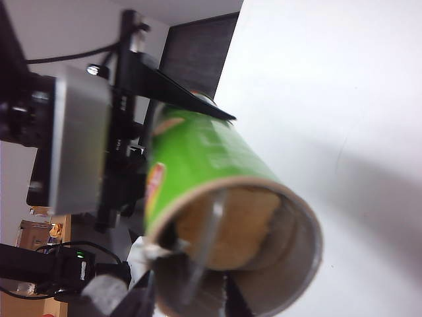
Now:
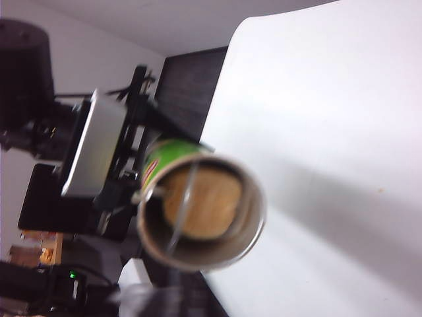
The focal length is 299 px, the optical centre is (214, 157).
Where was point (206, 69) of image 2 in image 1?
[213, 38]
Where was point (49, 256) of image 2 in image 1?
[59, 231]
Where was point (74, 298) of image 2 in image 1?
[82, 279]
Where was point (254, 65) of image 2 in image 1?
[270, 29]
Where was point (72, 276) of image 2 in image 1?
[79, 257]
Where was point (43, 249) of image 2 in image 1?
[53, 225]
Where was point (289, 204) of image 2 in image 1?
[313, 185]
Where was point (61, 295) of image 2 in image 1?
[68, 277]
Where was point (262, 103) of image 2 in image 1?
[281, 72]
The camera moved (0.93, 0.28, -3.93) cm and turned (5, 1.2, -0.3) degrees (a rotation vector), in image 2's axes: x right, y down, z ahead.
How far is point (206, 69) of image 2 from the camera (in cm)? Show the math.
Same point in image 1: (213, 38)
Lens distortion: small
Corrected for the turn = (213, 38) rotated by (-5, -1.2, 0.3) degrees = (207, 67)
Parallax in y = 67 - 69 = -2 px, too small to triangulate
Estimated depth ≈ 218.5 cm
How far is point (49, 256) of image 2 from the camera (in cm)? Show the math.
Same point in image 1: (59, 231)
Lens distortion: small
Corrected for the turn = (59, 231) rotated by (-5, -1.2, 0.3) degrees = (46, 260)
Parallax in y = 260 - 256 = 4 px, too small to triangulate
Estimated depth ≈ 202.0 cm
